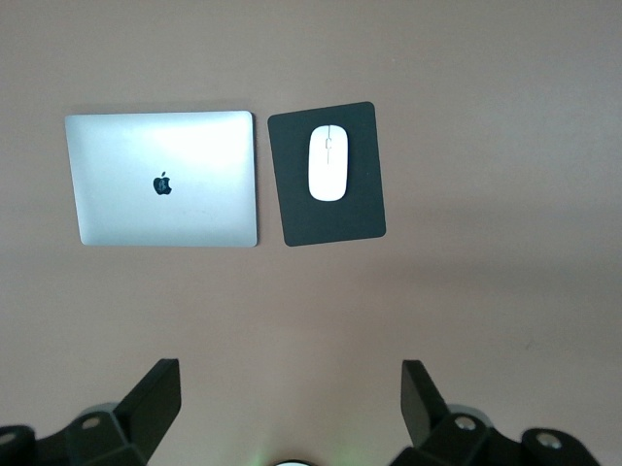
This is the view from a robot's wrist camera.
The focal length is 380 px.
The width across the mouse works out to 5.9 centimeters.
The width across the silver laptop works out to 20.9 centimeters.
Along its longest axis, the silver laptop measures 30.1 centimeters.
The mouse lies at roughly 56.7 centimeters from the camera.
